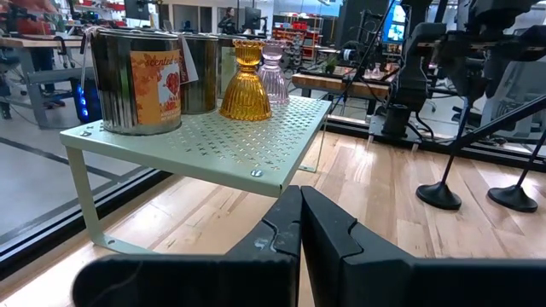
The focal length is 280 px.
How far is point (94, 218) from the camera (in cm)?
30.5
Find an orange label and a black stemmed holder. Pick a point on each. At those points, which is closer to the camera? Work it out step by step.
Orange label: pixel (154, 64), depth ≈ 24.7 cm
Black stemmed holder: pixel (510, 197), depth ≈ 47.6 cm
Depths: 24.7 < 47.6
Answer: orange label
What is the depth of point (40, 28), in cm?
191.5
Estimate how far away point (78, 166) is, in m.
0.272
